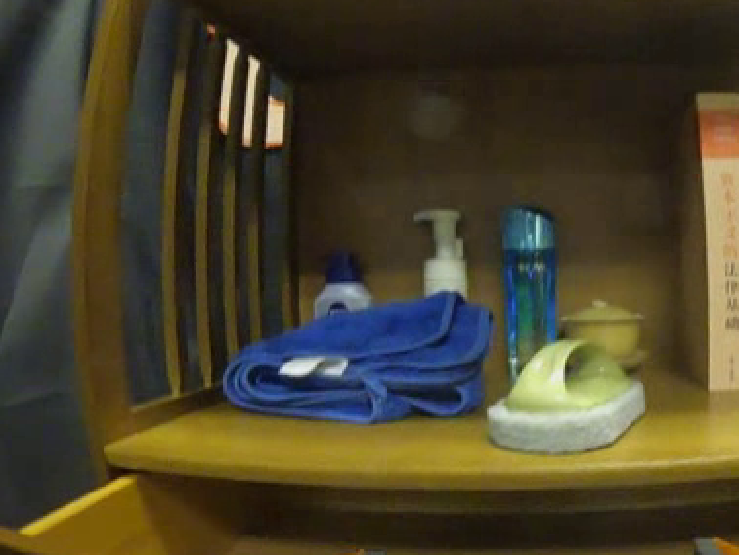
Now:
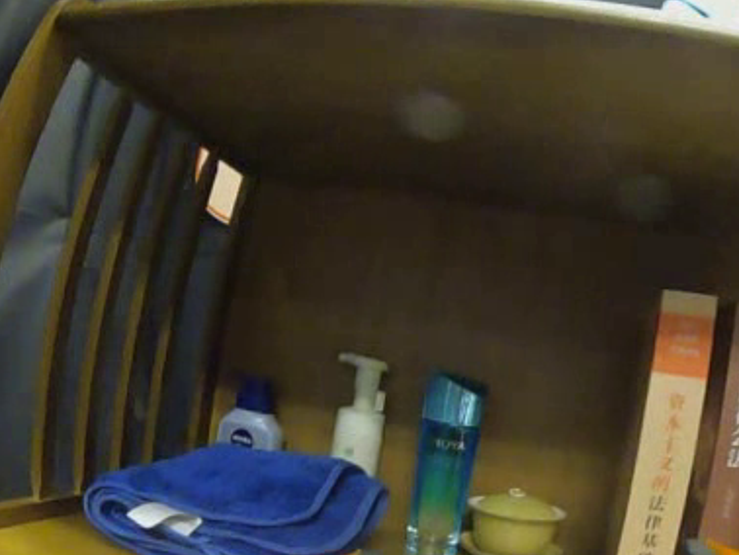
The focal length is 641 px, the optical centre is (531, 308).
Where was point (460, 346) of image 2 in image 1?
[520, 186]
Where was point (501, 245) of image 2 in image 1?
[535, 101]
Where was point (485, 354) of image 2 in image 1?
[544, 188]
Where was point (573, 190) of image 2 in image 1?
[593, 40]
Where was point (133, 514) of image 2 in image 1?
[285, 370]
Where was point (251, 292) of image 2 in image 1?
[316, 186]
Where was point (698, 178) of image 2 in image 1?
[700, 12]
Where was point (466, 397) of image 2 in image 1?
[537, 223]
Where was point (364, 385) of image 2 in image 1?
[443, 236]
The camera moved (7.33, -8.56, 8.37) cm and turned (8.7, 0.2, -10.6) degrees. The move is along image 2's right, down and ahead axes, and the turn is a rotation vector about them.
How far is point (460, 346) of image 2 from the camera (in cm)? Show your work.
In image 1: (520, 186)
Lens distortion: too large to triangulate
Depth by eye ~ 63.6 cm
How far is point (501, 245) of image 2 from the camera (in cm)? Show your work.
In image 1: (535, 101)
Lens distortion: too large to triangulate
Depth by eye ~ 65.1 cm
